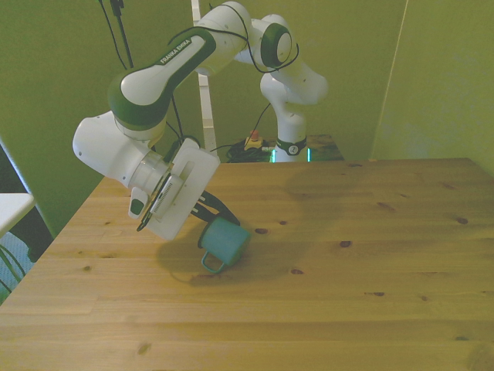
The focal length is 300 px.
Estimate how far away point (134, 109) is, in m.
0.485
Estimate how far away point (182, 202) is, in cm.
58.7
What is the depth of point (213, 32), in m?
0.637
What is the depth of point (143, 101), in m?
0.486
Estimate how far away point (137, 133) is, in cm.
54.6
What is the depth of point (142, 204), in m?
0.570
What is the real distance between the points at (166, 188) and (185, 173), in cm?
4.6
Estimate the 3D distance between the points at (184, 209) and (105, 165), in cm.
16.2
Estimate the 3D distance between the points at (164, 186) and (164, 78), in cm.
19.2
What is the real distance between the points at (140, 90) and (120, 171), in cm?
15.3
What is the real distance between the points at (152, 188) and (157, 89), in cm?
17.6
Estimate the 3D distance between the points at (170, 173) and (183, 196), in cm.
5.1
